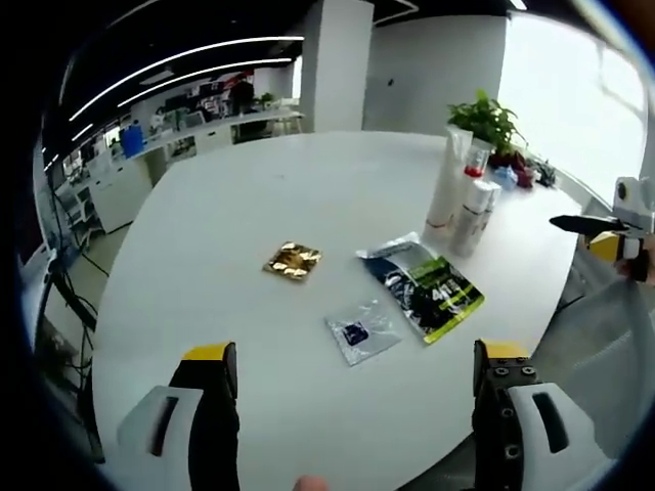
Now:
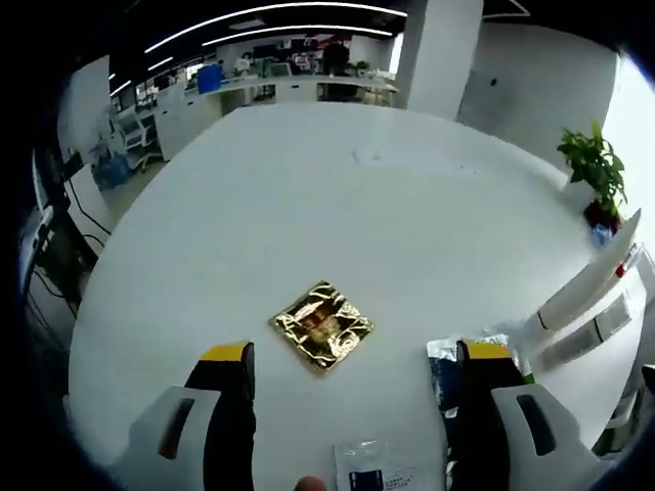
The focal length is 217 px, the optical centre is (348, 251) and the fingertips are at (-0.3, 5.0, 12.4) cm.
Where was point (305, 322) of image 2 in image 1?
[283, 261]
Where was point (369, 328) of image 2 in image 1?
[321, 255]
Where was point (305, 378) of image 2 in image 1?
[289, 287]
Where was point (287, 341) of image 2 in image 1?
[274, 272]
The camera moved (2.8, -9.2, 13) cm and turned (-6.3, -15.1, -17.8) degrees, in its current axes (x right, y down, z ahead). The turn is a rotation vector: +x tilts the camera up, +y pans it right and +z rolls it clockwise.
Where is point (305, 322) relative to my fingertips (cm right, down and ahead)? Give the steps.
In image 1: (283, 261)
Lens distortion: small
With the camera's turn undone = (283, 261) rotated by (6.3, 15.1, 17.8) degrees = (345, 226)
Disparity in y = 226 - 322 = -96 px
Pixels from centre = 226 - 251 = -25 px
Depth = (focal length * move down - pixels from centre * move ahead) / disparity = (217 * (-9.2) - (-25) * 13) / (-96) = (-1996.4 - (-325)) / (-96) = -1671.4 / (-96) = 17.4 cm
Right of the camera ~ -3.7 cm
Down from the camera ~ 6.0 cm
Offset = (right, down, depth) - fingertips = (-3.7, 6.0, 17.4) - (-0.3, 5.0, 12.4) = (-3.4, 1.0, 5.0) cm
Between the fingers? no
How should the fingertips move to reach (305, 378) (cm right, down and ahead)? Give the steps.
In image 1: (289, 287)
Lens distortion: too large to triangulate
Depth ~ 13.9 cm
Right of the camera ~ -3.2 cm
Down from the camera ~ 9.5 cm
Offset = (right, down, depth) - fingertips = (-3.2, 9.5, 13.9) - (-0.3, 5.0, 12.4) = (-2.9, 4.5, 1.5) cm
Between the fingers? no
